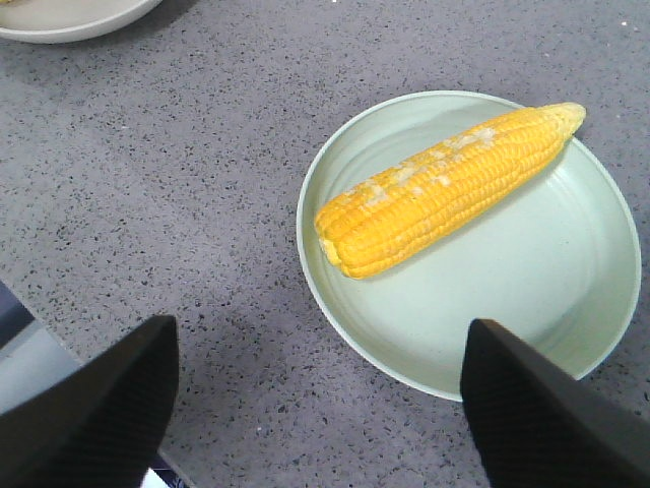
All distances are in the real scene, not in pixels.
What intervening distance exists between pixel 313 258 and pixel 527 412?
0.19 meters

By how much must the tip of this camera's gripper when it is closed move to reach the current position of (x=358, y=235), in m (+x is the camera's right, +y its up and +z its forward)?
(0.016, 0.026, 0.143)

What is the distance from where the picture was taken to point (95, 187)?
0.31m

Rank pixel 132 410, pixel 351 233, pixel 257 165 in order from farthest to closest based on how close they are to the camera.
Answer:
1. pixel 257 165
2. pixel 351 233
3. pixel 132 410

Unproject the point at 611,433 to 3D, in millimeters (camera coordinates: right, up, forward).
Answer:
(41, -30, 73)

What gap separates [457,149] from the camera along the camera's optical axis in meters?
0.28

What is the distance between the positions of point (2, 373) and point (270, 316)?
144mm

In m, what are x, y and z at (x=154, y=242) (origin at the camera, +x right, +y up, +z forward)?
(-0.102, -0.009, 0.299)

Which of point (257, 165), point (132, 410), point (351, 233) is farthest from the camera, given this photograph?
point (257, 165)

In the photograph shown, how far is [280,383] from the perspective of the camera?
266 millimetres

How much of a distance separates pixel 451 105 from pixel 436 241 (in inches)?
3.73

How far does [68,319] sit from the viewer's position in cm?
27.7

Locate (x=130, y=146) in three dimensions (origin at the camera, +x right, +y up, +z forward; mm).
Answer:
(-128, 52, 329)

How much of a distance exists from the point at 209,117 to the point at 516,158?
0.648 feet

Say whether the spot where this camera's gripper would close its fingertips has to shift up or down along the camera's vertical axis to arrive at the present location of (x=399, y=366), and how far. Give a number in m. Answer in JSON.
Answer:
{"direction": "down", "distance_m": 0.041}

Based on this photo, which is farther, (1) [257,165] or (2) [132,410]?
(1) [257,165]

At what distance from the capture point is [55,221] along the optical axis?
304mm

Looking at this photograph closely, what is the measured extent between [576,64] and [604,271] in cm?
16.8

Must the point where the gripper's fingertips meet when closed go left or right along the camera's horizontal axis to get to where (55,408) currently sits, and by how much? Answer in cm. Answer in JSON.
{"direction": "left", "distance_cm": 4.1}

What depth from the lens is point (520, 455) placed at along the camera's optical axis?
92mm

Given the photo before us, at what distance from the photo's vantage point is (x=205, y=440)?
0.25 metres

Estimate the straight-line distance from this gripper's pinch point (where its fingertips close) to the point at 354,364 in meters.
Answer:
0.16

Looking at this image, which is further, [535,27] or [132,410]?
[535,27]

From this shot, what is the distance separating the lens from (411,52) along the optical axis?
37.6 cm

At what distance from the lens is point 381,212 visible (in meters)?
0.27

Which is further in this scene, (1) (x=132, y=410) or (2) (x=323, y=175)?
(2) (x=323, y=175)

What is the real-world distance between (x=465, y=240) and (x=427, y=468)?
0.417 feet
